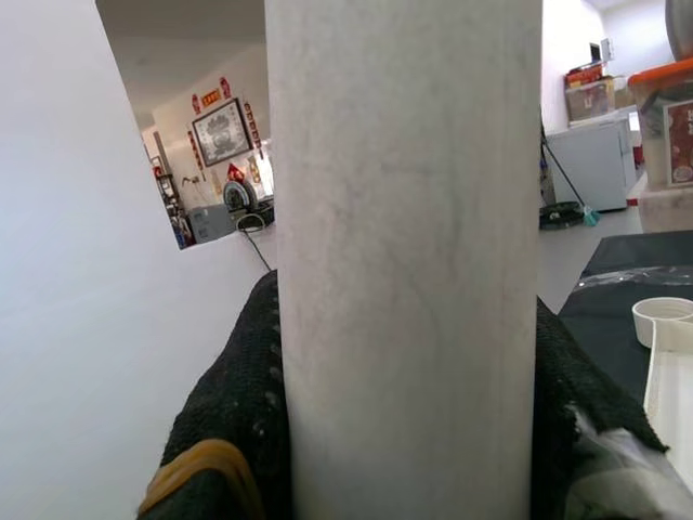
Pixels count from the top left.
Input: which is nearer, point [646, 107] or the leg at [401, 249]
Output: The leg at [401, 249]
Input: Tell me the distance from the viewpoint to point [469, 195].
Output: Around 5.6 centimeters
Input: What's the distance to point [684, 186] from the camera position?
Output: Around 103.8 centimeters
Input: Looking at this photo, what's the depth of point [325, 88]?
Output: Around 5.5 centimeters
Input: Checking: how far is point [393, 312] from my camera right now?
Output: Around 5.4 centimeters
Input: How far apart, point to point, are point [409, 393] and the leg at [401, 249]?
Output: Around 1.8 centimeters
